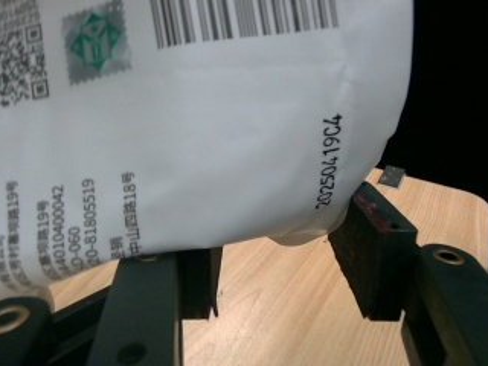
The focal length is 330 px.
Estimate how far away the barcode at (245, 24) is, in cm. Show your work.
Real size ≈ 3.3 cm
Endpoints: (154, 24), (337, 24)
Size in pixels = 337 - 154 = 183 px
Depth = focal length × real size / size in pixels = 330 × 3.3 / 183 = 6.0 cm
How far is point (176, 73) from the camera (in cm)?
6.0
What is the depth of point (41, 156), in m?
0.067
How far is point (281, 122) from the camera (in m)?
0.061
